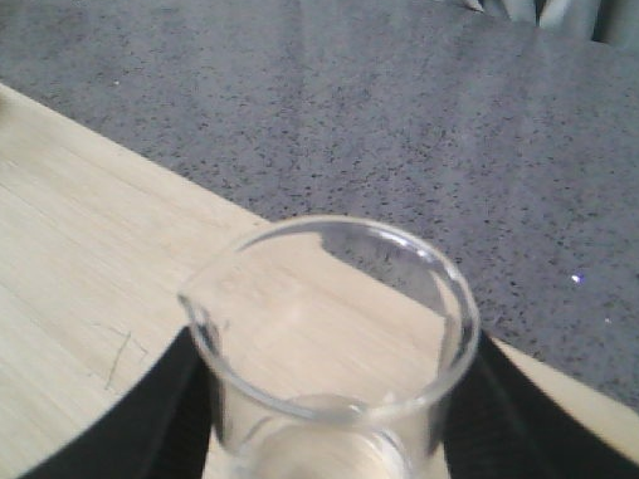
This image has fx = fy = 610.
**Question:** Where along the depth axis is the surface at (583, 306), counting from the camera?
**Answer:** about 217 millimeters

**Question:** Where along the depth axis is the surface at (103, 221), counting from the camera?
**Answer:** about 223 millimeters

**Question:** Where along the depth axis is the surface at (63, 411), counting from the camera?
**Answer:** about 160 millimeters

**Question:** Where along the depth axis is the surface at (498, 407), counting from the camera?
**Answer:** about 85 millimeters

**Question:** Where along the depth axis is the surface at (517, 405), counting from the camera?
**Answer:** about 84 millimeters

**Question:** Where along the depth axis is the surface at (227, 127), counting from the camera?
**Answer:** about 318 millimeters

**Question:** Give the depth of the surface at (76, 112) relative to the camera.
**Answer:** about 327 millimeters

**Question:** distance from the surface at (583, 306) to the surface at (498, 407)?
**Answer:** about 149 millimeters

